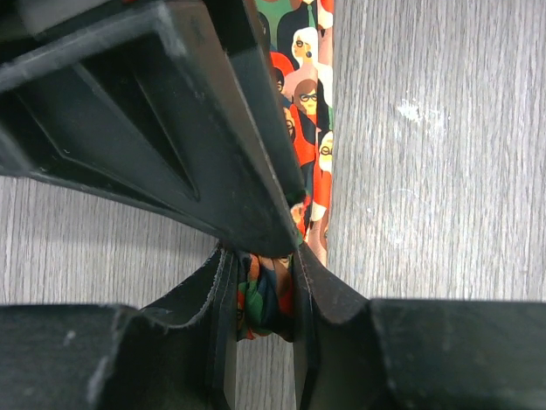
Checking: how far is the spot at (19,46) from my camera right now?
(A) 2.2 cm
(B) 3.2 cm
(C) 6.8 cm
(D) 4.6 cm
C
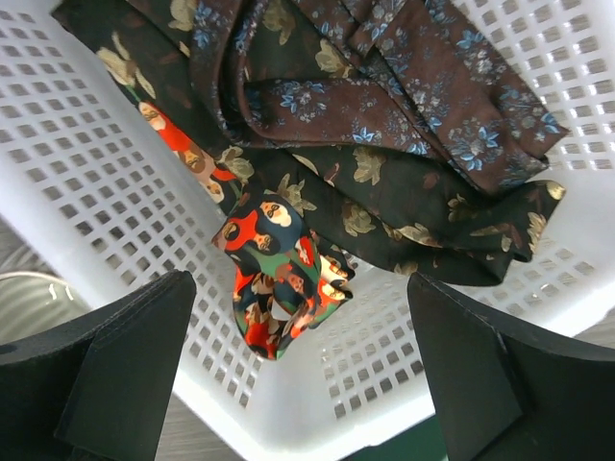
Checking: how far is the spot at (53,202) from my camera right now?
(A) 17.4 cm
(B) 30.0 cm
A
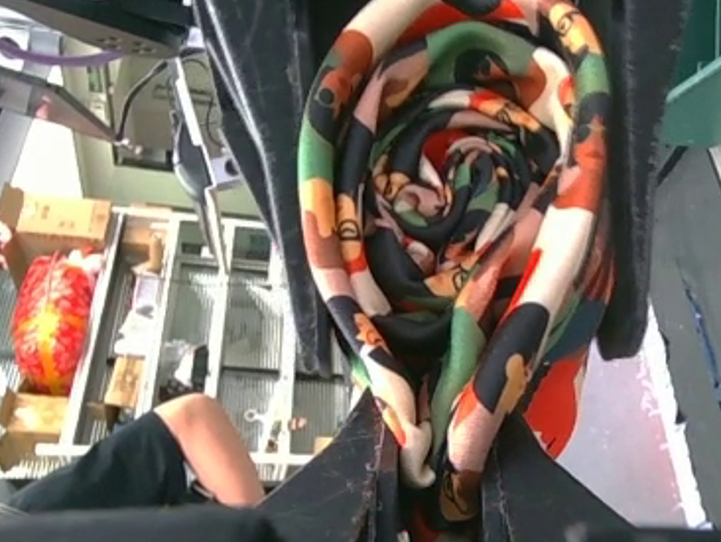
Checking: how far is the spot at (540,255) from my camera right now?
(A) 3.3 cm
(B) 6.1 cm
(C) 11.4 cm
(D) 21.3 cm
C
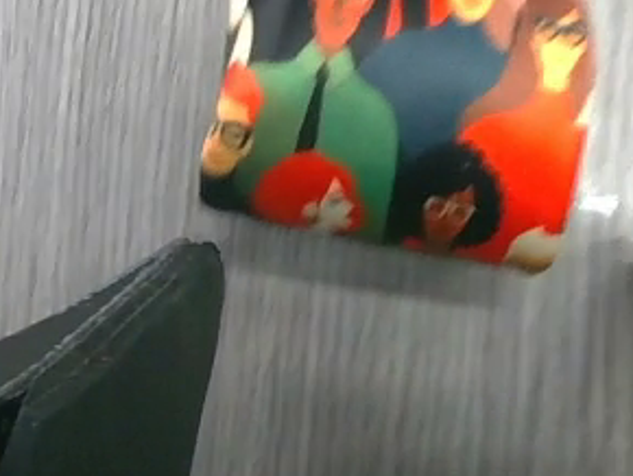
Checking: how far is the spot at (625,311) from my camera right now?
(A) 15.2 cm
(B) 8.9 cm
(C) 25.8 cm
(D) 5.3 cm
A
